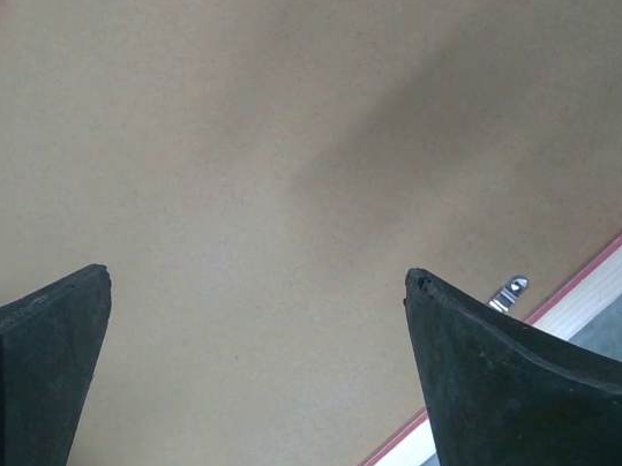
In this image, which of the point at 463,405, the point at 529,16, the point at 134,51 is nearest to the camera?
the point at 463,405

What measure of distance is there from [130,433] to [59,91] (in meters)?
0.204

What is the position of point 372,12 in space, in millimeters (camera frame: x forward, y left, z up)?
(225, -27, 100)

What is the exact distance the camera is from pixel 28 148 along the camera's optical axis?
0.274 m

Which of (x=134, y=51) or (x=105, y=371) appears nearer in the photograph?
(x=134, y=51)

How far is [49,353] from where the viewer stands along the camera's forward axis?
106 mm

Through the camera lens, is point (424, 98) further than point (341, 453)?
No

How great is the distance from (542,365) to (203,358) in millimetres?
225

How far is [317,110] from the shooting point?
0.238m

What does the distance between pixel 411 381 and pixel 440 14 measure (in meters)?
0.174

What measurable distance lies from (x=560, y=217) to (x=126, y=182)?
21.4 cm

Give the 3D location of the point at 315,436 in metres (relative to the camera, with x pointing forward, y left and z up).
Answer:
(0.272, -0.002, -0.109)

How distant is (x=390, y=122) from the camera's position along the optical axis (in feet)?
0.764

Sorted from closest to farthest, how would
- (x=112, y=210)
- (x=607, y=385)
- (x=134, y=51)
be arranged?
(x=607, y=385) → (x=134, y=51) → (x=112, y=210)

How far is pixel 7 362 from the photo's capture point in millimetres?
89

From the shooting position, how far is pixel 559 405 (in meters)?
0.071

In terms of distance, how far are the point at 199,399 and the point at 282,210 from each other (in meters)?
0.121

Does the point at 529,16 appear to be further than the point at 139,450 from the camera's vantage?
No

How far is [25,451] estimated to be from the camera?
0.097 meters

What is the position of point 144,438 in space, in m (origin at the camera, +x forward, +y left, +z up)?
(0.297, 0.100, -0.123)

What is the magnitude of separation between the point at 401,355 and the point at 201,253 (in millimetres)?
115

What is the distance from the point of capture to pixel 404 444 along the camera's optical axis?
25.1 centimetres

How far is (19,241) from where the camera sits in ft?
0.947
